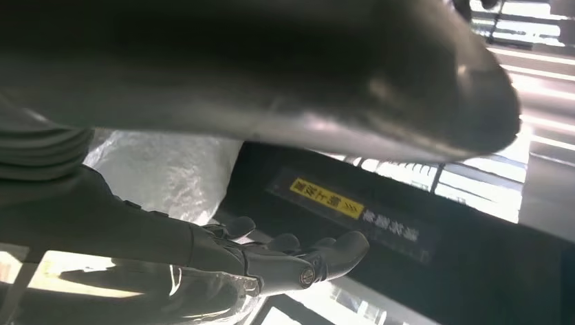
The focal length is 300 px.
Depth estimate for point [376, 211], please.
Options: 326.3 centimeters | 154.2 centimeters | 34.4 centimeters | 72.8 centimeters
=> 34.4 centimeters
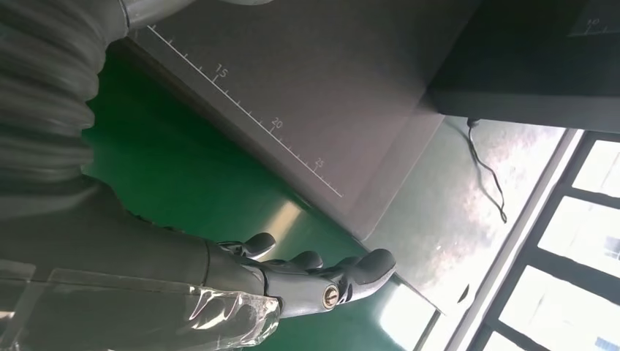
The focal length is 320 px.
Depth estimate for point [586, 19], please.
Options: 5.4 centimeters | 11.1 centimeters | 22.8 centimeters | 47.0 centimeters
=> 22.8 centimeters
